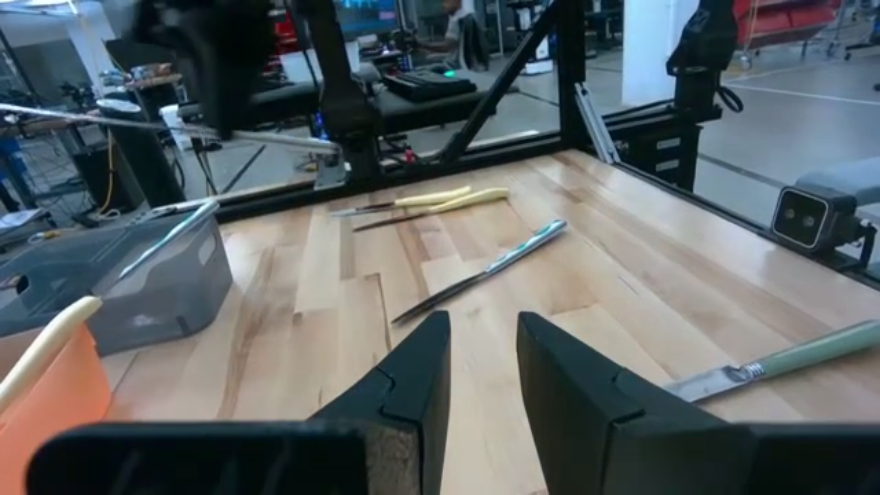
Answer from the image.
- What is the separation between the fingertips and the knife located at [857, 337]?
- 0.311 m
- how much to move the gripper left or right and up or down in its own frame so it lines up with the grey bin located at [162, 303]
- left: 0.268 m; down: 0.126 m
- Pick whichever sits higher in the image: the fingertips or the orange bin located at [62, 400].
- the fingertips
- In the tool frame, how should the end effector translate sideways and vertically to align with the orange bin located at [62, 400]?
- left: 0.263 m; down: 0.136 m
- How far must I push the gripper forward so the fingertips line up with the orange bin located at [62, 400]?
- 0.143 m
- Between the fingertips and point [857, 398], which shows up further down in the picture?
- point [857, 398]
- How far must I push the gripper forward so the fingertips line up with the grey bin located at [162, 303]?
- 0.266 m
